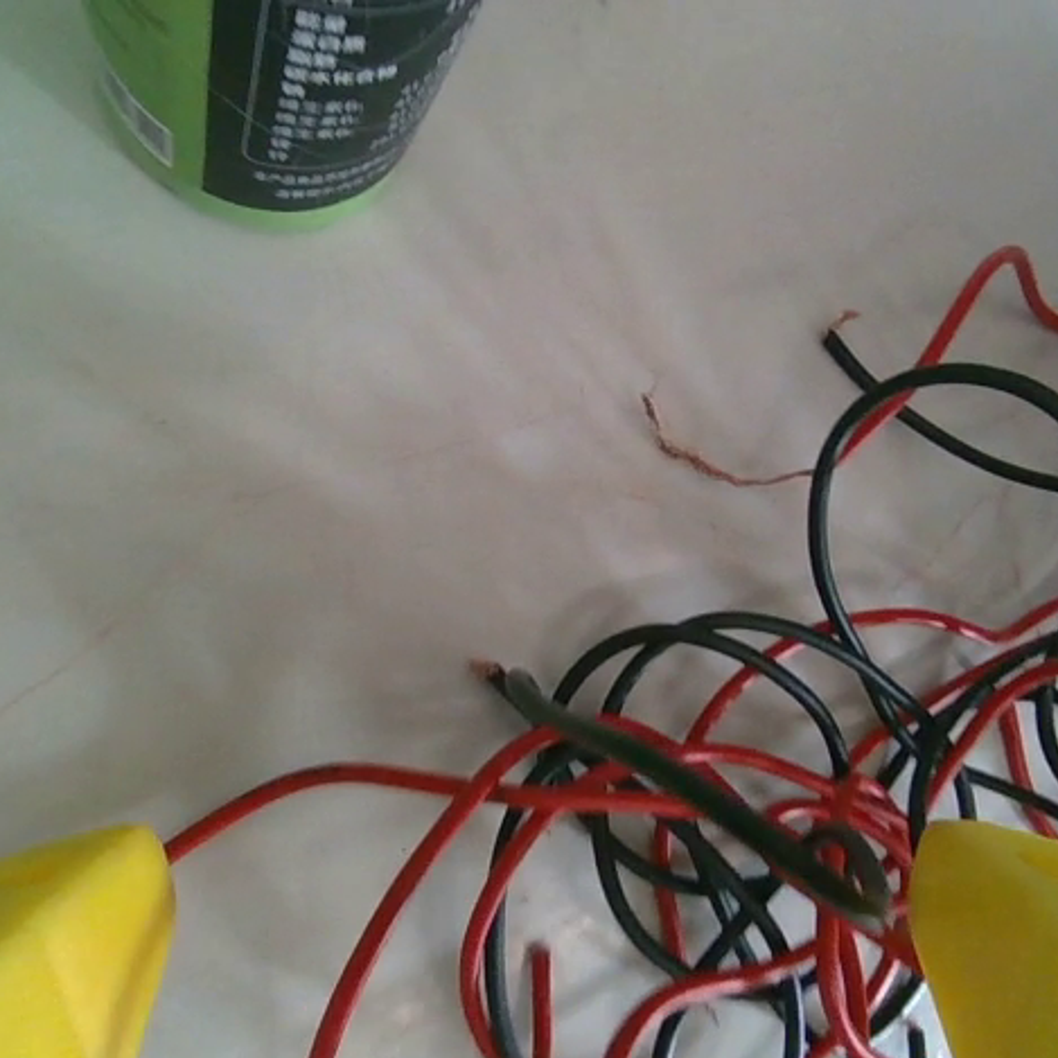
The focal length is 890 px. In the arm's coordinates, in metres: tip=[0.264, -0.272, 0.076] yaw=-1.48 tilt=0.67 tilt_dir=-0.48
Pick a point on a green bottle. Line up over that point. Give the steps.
Green bottle: pixel (269, 111)
Where the gripper would land: (408, 789)
Offset right in the picture ≈ -0.027 m
Offset up in the picture ≈ 0.091 m
Picture right, in the arm's axes = (cos(yaw), sin(yaw)) = (cos(-1.48), sin(-1.48)) = (0.091, -0.996)
Picture up, in the arm's axes = (-sin(yaw), cos(yaw)) = (0.996, 0.091)
Move = offset right × picture right + offset up × picture up = -0.027 × (0.091, -0.996) + 0.091 × (0.996, 0.091) = (0.088, 0.035) m
New position = tip + move = (0.264, -0.272) + (0.088, 0.035) = (0.352, -0.237) m
Distance to move = √(0.088² + 0.035²) = 0.095 m
Already lined up (within 0.02 m)? 0.095 ≥ 0.02, so no
